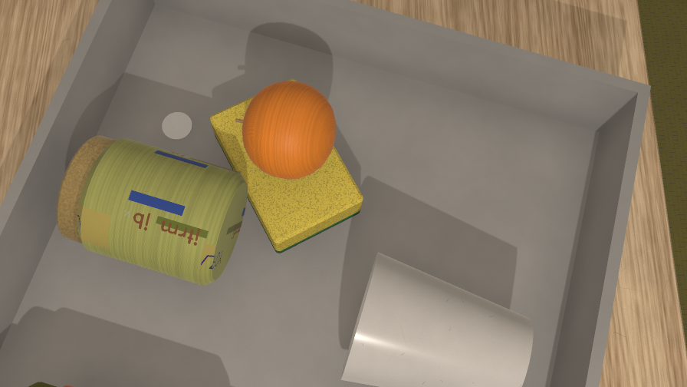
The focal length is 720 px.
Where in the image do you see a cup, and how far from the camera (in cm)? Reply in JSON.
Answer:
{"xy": [433, 334], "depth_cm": 44.4}

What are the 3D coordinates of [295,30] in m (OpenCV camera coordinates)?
(-0.038, -0.131, 0.575)

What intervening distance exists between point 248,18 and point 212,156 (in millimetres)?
117

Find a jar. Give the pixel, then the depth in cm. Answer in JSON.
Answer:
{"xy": [152, 208], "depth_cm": 46.1}

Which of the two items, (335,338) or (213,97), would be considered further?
(213,97)

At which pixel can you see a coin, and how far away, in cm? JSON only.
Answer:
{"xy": [177, 126], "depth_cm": 56.6}

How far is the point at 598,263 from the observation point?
0.49 metres

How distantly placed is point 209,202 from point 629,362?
1.074 ft

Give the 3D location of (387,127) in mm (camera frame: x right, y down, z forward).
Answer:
(35, -53, 577)

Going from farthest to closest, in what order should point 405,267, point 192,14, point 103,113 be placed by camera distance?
point 192,14, point 103,113, point 405,267

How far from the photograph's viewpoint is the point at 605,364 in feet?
1.73

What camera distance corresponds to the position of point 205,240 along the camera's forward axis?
0.46 meters

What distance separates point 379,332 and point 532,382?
5.79 inches

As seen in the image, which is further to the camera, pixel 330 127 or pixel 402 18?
pixel 402 18

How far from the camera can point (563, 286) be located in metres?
0.54

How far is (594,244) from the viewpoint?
51.2 centimetres

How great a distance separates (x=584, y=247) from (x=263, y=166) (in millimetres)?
246

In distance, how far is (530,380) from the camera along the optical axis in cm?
51.8

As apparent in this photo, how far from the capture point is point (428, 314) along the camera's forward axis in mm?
447

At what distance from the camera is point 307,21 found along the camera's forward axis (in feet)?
1.83
